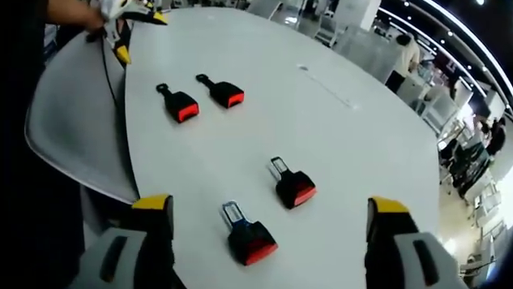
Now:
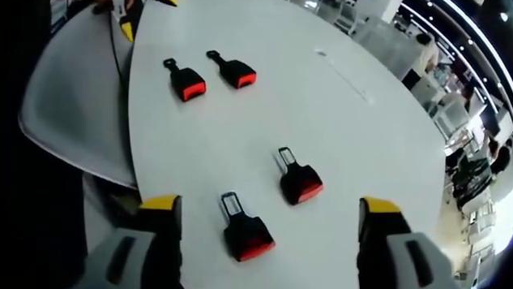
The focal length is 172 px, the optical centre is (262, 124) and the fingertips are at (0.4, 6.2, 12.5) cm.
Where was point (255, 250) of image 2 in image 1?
[259, 253]
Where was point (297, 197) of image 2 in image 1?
[292, 201]
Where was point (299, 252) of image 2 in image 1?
[302, 253]
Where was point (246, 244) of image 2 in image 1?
[250, 249]
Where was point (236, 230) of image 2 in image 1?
[239, 236]
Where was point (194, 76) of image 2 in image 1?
[186, 99]
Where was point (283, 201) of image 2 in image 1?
[280, 206]
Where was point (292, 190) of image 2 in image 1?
[287, 195]
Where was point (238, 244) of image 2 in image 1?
[242, 249]
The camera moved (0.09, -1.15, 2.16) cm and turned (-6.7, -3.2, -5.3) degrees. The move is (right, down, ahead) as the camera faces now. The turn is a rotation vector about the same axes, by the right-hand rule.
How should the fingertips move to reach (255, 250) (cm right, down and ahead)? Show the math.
Match in image 1: (259, 253)
Lens distortion: noticeable, but triangulation still works here
With the camera's turn undone = (259, 253) rotated by (6.7, 3.2, 5.3) degrees = (258, 224)
Shift in y = 224 - 250 = -26 px
Pixels from centre = 224 - 124 = 100 px
Depth = (focal length · move down - pixels from centre · move ahead) / shift = (172 · (-1.15) - 100 · 2.16) / (-26) = (-197.8 - 216) / (-26) = -413.8 / (-26) = 15.9 cm
Right of the camera ≈ -0.8 cm
Down from the camera ≈ 14.5 cm
From the fingertips = (right, down, depth) - fingertips = (-0.8, 14.5, 15.9) - (0.4, 6.2, 12.5) = (-1.2, 8.3, 3.4) cm
Would closing now pinch that exact spot? no
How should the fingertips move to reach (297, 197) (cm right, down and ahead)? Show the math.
Match in image 1: (292, 201)
Lens distortion: too large to triangulate
Estimated depth ≈ 20.7 cm
Right of the camera ≈ 4.5 cm
Down from the camera ≈ 9.6 cm
From the fingertips = (right, down, depth) - fingertips = (4.5, 9.6, 20.7) - (0.4, 6.2, 12.5) = (4.1, 3.4, 8.2) cm
Would closing now pinch that exact spot? no
